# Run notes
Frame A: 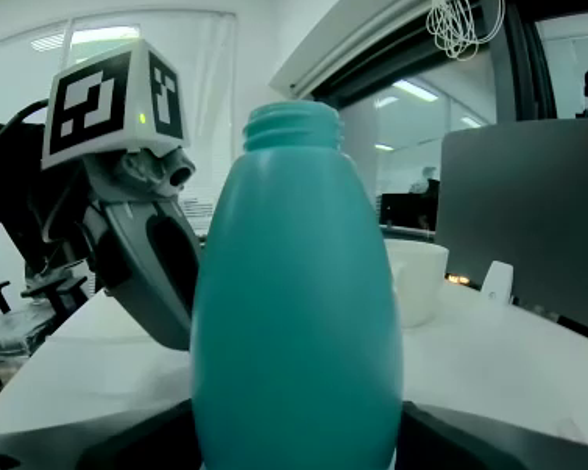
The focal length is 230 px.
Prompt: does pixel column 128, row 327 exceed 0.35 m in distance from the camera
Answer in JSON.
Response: {"value": false}

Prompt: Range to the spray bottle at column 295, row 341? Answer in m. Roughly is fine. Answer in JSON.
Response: {"value_m": 0.05}

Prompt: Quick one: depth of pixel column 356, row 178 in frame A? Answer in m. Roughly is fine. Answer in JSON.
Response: {"value_m": 0.07}

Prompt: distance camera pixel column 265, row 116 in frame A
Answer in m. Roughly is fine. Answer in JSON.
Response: {"value_m": 0.07}

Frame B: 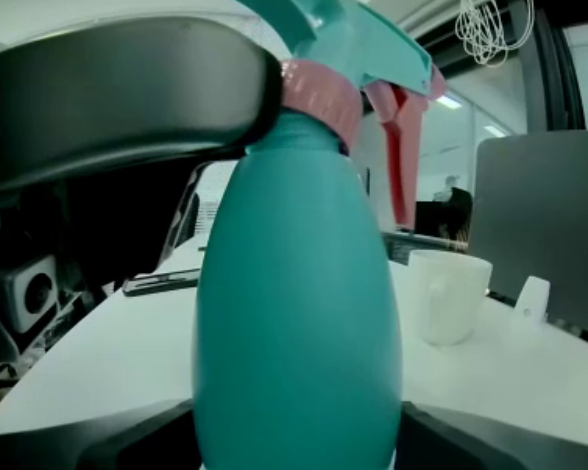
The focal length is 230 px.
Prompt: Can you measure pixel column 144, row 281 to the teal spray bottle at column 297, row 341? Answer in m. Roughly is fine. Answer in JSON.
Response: {"value_m": 0.41}

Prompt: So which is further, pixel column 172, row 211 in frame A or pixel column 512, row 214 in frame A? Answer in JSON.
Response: {"value": "pixel column 512, row 214 in frame A"}

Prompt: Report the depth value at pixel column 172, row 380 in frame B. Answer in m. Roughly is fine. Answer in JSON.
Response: {"value_m": 0.14}

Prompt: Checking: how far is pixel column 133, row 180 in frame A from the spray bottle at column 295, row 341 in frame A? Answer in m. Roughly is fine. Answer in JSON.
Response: {"value_m": 0.14}

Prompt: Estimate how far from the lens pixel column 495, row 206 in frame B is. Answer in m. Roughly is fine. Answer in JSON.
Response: {"value_m": 0.30}

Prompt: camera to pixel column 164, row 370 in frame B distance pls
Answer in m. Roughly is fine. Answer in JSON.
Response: {"value_m": 0.15}

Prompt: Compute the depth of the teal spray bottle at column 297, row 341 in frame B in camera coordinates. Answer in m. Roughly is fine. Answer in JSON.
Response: {"value_m": 0.05}

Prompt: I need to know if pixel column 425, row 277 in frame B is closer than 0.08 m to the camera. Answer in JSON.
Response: {"value": false}

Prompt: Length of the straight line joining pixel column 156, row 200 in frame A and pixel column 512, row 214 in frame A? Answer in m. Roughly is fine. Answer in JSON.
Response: {"value_m": 0.40}

